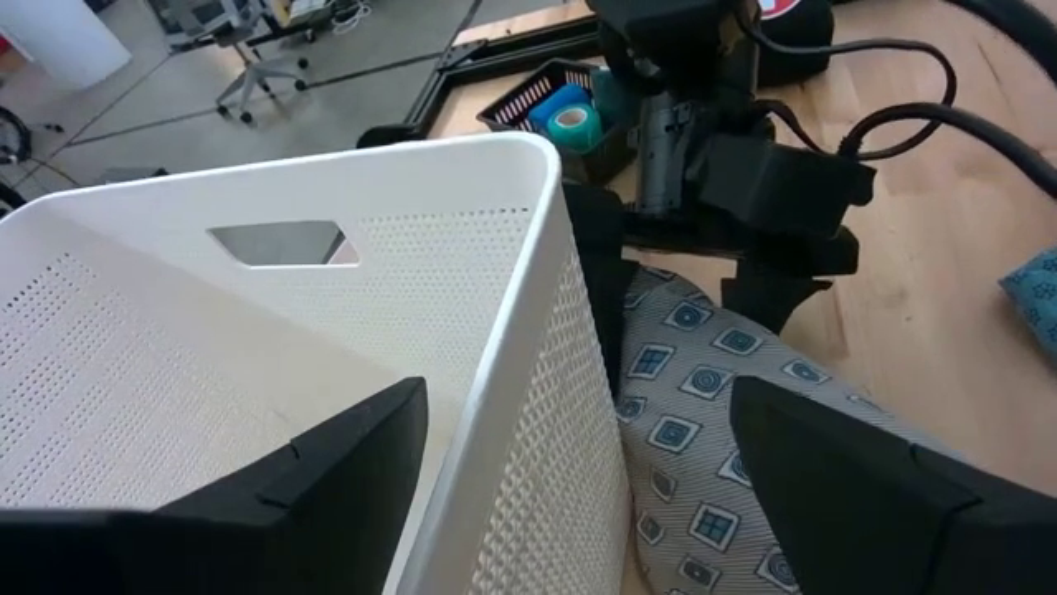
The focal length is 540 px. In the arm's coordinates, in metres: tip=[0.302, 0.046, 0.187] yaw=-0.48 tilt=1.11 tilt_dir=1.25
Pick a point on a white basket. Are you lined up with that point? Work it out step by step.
White basket: at (332, 314)
Spot straight below the gripper: below the picture
Error right in the picture ≈ -0.138 m
Error up in the picture ≈ 0.113 m
Picture right, in the arm's axes = (cos(yaw), sin(yaw)) = (cos(-0.48), sin(-0.48)) = (0.887, -0.462)
Picture up, in the arm's axes = (-sin(yaw), cos(yaw)) = (0.462, 0.887)
Move = error right × picture right + error up × picture up = -0.138 × (0.887, -0.462) + 0.113 × (0.462, 0.887) = (-0.070, 0.164) m
Goal = tip + move = (0.302, 0.046) + (-0.070, 0.164) = (0.232, 0.210) m
Length of the move = √((-0.070)² + 0.164²) = 0.178 m
Lined up (within 0.02 m)? 0.178 ≥ 0.02, so no
